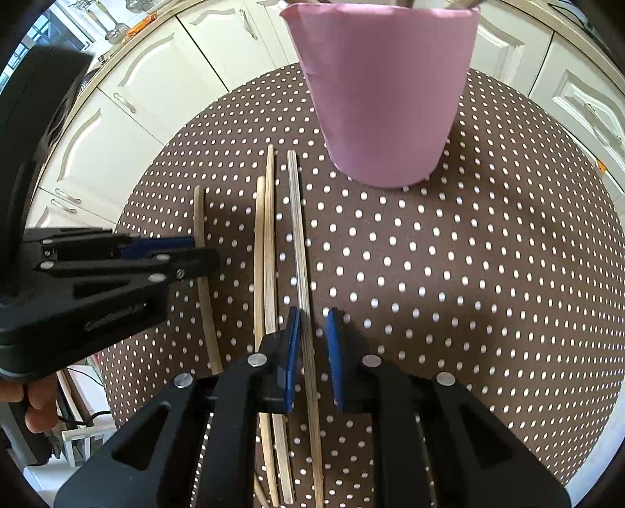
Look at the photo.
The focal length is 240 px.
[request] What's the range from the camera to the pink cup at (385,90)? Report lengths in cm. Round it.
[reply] 7 cm from the camera.
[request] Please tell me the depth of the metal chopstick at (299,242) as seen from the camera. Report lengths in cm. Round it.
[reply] It's about 13 cm away.
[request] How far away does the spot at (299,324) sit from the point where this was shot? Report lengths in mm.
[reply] The depth is 111 mm.
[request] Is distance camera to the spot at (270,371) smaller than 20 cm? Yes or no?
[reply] yes
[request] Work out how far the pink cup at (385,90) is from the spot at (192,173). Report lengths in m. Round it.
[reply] Roughly 0.17 m.
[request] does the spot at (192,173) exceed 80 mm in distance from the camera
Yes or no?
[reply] yes
